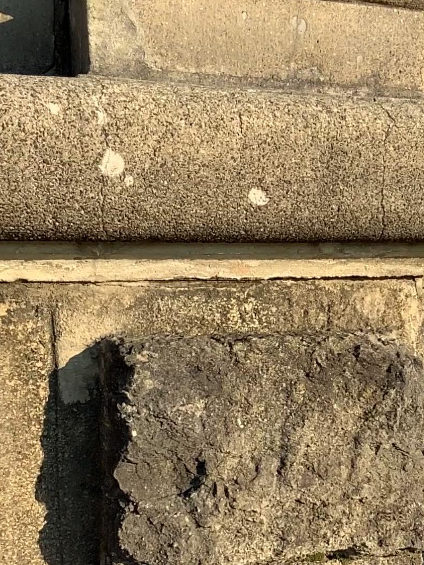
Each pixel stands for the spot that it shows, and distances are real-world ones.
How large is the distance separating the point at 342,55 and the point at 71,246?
0.40 meters

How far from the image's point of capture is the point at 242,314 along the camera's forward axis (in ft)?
3.16

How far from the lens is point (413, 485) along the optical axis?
38.0 inches

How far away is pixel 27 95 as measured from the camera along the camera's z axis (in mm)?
766

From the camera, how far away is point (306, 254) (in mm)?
1014

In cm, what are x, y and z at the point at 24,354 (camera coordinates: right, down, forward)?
(-20, 8, 91)

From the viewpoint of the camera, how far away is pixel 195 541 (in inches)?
34.3

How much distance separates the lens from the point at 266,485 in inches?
35.1

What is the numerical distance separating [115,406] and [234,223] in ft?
0.73

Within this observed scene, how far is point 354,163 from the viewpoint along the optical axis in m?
0.86

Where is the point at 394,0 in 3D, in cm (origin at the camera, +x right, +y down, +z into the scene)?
(22, -34, 103)

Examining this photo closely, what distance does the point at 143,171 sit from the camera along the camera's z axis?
2.61ft

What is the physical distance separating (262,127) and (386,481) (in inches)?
16.6

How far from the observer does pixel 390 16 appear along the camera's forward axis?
103 cm

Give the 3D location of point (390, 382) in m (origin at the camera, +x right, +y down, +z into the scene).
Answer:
(0.20, 0.11, 0.94)
